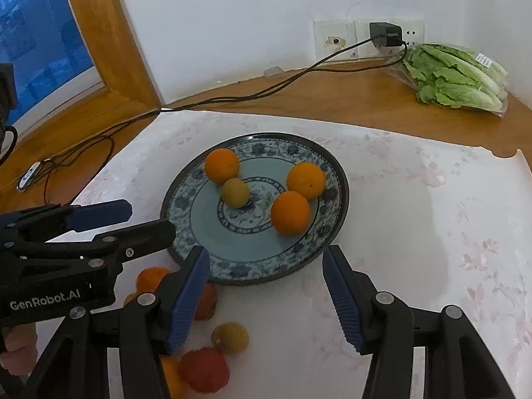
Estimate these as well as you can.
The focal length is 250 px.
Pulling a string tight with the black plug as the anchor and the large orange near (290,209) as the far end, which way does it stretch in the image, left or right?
left
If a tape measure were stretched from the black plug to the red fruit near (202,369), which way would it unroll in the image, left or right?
left
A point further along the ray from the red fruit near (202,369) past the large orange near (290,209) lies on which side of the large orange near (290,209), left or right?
right
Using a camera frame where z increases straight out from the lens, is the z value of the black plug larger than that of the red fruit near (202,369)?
yes
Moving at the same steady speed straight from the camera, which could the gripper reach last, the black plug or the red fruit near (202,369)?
the black plug
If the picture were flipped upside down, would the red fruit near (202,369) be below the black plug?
no
